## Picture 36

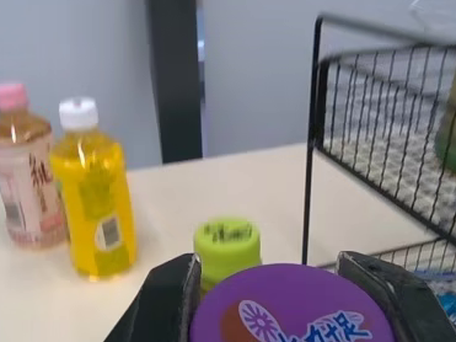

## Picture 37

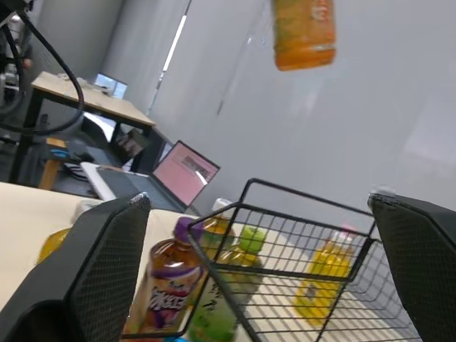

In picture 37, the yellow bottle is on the right.
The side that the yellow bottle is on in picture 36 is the left.
